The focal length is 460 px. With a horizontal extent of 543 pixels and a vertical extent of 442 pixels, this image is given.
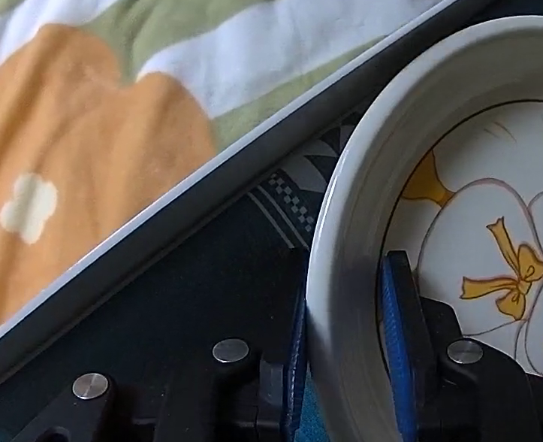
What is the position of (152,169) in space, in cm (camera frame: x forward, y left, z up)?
(31.6, 8.4, 3.4)

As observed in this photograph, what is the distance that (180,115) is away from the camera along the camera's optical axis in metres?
0.324

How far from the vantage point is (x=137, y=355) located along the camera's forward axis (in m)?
0.123

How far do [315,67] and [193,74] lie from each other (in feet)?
0.304

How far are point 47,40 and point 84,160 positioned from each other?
10.9cm

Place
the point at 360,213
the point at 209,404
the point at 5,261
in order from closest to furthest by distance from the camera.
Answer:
the point at 209,404 < the point at 360,213 < the point at 5,261

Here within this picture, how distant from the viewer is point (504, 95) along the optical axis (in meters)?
0.130

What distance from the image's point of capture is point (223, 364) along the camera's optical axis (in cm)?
8.1

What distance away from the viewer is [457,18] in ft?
0.438

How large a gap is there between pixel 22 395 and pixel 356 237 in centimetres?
11.3

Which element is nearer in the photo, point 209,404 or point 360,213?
point 209,404

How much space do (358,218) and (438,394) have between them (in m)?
0.054

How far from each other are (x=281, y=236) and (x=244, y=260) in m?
0.012

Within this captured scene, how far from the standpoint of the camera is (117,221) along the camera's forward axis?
30.9cm

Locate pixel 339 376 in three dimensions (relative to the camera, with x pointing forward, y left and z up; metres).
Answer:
(0.104, -0.015, -0.037)

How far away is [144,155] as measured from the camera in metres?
0.319

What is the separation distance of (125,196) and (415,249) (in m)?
0.235

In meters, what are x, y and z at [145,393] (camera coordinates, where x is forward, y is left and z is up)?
(0.080, 0.024, -0.032)

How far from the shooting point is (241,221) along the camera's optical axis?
13.1 centimetres

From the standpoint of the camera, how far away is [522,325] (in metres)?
0.131

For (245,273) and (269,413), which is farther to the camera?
(245,273)

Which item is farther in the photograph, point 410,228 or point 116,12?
point 116,12

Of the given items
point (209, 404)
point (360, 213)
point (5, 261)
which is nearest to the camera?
point (209, 404)
